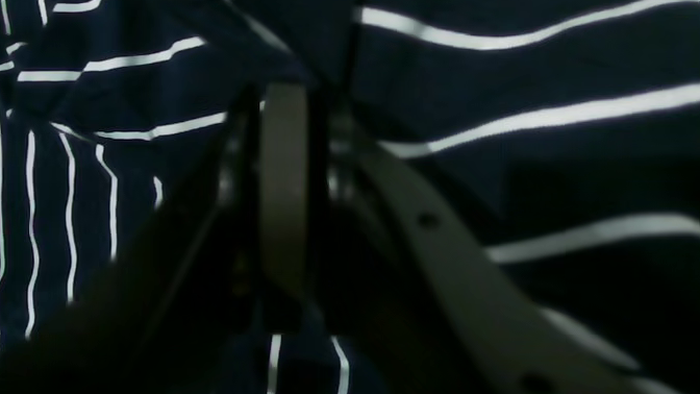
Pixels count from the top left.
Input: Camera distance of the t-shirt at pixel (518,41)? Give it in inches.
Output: It's 5.8 inches away.
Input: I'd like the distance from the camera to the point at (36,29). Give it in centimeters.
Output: Approximately 23.7 centimeters.
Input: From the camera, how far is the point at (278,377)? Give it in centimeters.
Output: 22.1 centimeters, roughly.
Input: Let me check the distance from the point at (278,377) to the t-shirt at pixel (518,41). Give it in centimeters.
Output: Roughly 14.9 centimeters in a straight line.
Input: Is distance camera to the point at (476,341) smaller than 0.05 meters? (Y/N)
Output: N
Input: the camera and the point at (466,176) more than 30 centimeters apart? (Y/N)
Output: N
